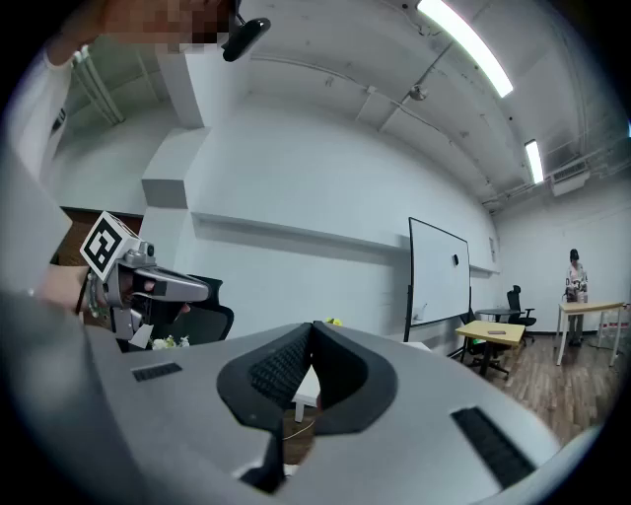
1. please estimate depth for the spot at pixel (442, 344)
About 5.0 ft from the camera.
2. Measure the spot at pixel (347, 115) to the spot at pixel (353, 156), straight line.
Straight line: 2.6 ft.
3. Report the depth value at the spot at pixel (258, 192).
The depth is 3.3 ft.
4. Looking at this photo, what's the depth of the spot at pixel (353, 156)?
Somewhere near 4.5 ft.
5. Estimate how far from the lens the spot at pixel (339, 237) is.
3.9 ft, roughly.
